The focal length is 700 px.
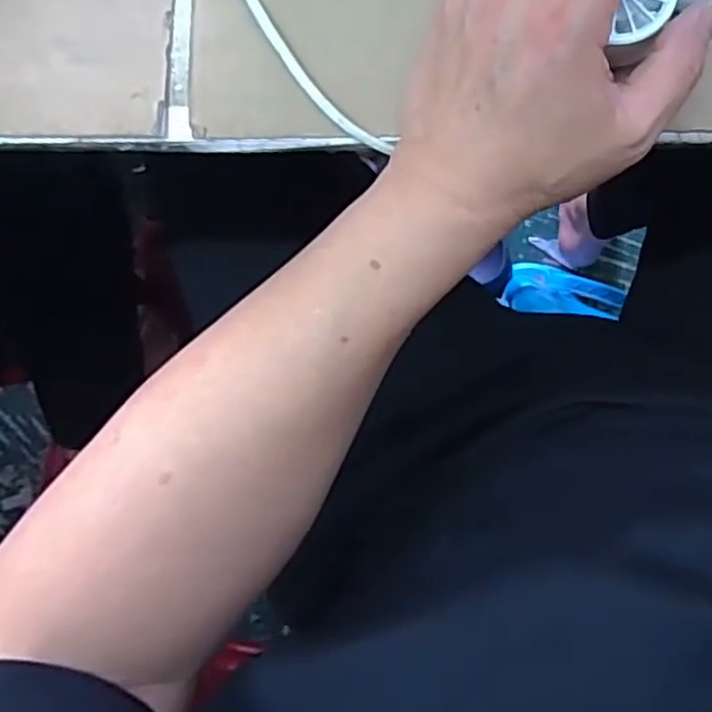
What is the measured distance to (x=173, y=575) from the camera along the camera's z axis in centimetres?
27.5

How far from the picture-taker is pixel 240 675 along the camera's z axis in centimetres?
28.7

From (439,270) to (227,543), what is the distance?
12.3 cm

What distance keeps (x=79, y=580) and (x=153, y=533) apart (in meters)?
0.02

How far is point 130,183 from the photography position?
2.459 feet

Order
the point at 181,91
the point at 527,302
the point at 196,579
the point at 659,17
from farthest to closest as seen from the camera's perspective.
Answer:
the point at 527,302
the point at 181,91
the point at 196,579
the point at 659,17

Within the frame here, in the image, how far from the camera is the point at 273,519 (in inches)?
11.51

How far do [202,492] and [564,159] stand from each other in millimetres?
172

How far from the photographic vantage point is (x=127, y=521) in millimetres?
263

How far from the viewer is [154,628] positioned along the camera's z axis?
10.97 inches

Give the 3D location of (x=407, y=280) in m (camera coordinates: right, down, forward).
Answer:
(0.020, -0.030, 0.261)

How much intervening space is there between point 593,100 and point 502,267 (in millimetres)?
695

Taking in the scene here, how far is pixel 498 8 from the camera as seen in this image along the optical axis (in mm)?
228

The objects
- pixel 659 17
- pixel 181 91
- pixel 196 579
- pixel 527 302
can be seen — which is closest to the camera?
pixel 659 17

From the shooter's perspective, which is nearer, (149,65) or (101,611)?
(101,611)

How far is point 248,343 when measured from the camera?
271mm

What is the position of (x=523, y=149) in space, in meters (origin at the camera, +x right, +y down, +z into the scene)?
(0.060, -0.075, 0.238)

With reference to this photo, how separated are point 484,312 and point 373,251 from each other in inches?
9.22

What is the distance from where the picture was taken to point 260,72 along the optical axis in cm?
30.5

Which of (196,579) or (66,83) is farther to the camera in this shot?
(66,83)

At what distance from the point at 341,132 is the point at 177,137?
0.240 ft

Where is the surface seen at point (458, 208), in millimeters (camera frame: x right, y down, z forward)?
(38, -55, 251)
